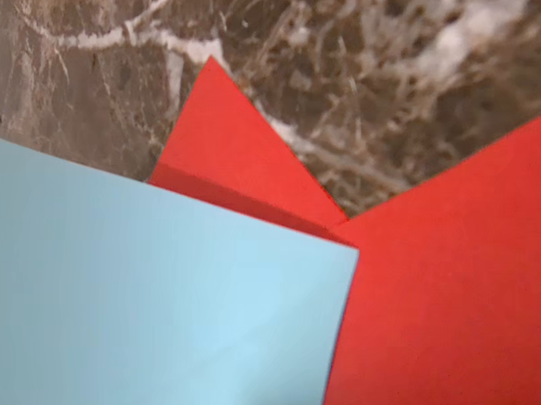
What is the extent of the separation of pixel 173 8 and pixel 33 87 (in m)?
0.11

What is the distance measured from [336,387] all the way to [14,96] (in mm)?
225

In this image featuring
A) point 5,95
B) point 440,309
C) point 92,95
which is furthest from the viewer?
point 5,95

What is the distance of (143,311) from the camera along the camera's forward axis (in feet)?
0.41

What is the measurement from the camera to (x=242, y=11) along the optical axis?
11.7cm

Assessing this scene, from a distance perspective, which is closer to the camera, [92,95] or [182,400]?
[182,400]

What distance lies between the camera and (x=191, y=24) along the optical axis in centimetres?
13.0

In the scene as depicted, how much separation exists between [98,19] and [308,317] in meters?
0.14

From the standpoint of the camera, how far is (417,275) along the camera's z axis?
8.0cm

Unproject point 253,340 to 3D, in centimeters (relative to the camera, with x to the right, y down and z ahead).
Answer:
(-0.4, 3.0, 10.0)

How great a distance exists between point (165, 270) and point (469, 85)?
83 mm

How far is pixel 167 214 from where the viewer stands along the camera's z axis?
12.5cm

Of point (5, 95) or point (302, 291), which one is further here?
point (5, 95)

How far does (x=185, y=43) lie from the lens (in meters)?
0.13

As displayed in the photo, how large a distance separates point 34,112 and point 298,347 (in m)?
0.18

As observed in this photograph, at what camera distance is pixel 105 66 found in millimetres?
164

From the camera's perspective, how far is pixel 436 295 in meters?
0.08

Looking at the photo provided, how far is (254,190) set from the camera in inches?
4.21

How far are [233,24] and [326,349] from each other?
0.08 meters

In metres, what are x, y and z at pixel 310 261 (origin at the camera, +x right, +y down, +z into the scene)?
(0.008, 0.012, 0.093)

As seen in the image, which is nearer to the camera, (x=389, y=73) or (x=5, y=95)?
(x=389, y=73)

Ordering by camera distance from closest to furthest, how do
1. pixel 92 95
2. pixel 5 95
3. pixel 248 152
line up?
pixel 248 152
pixel 92 95
pixel 5 95

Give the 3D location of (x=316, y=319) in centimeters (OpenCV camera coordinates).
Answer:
(0.9, 2.3, 9.1)
